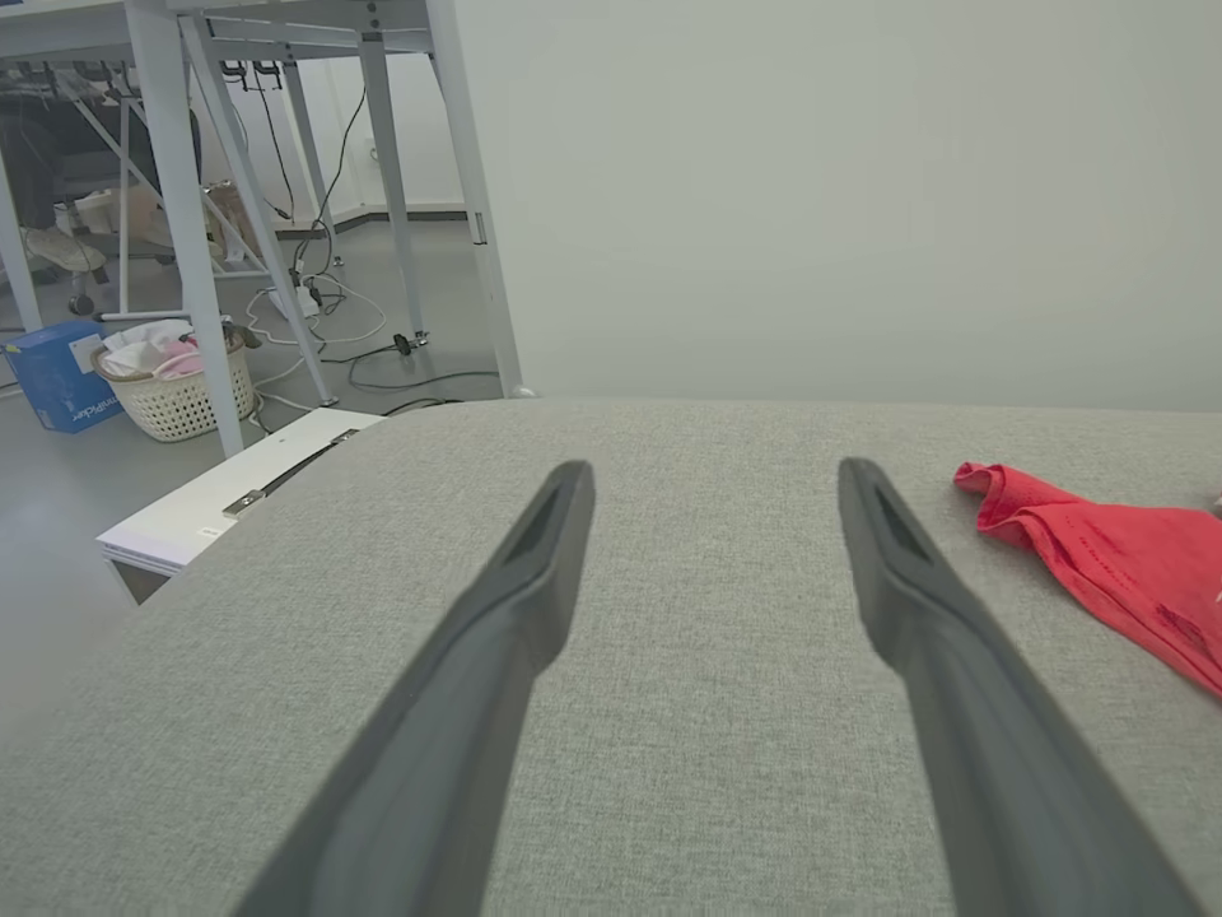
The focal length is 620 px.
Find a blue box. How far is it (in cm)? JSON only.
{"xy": [47, 354], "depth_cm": 119.3}
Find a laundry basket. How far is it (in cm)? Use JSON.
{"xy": [166, 403], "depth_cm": 115.5}
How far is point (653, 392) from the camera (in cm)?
75.3
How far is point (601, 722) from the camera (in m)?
0.236
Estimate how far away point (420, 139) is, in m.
2.583
